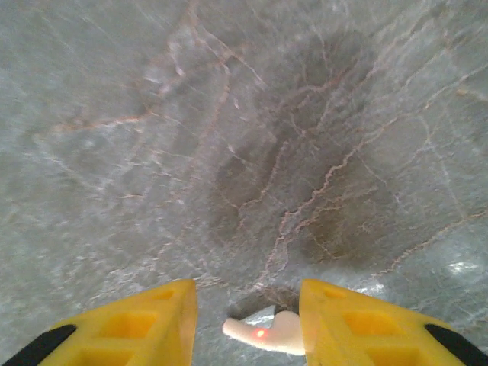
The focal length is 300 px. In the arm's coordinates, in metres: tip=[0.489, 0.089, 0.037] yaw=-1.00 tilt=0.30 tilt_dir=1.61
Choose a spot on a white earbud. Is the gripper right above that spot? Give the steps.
White earbud: at (284, 337)
Spot straight below the gripper: (259, 265)
Offset right in the image ~ 0.011 m
Offset up in the image ~ -0.021 m
Image right, in the arm's axes = (cos(yaw), sin(yaw)) = (cos(-1.00), sin(-1.00)) = (0.540, -0.841)
Image up, in the arm's axes = (-sin(yaw), cos(yaw)) = (0.841, 0.540)
Move = offset right * image right + offset up * image up = 0.011 * (0.540, -0.841) + (-0.021) * (0.841, 0.540) = (-0.012, -0.021) m
Goal = tip + move = (0.489, 0.089) + (-0.012, -0.021) = (0.477, 0.068) m
Length of the move = sqrt((-0.012)**2 + (-0.021)**2) = 0.024 m
Lined up (within 0.02 m)? 0.024 >= 0.02, so no
